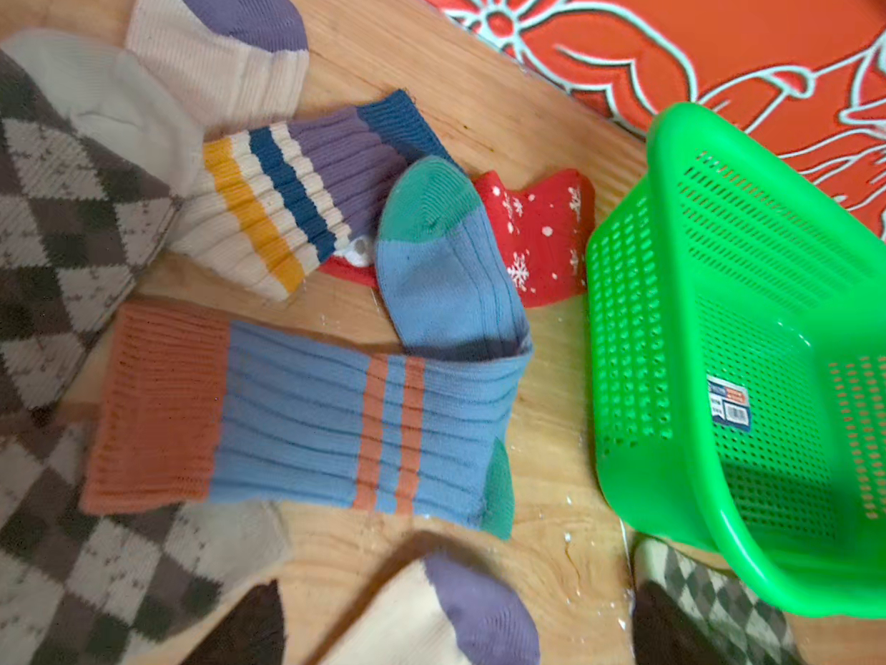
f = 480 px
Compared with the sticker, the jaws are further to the left in the image.
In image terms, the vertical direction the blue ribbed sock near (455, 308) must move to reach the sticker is down.
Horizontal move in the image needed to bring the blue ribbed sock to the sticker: right.
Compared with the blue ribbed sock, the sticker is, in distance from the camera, farther.
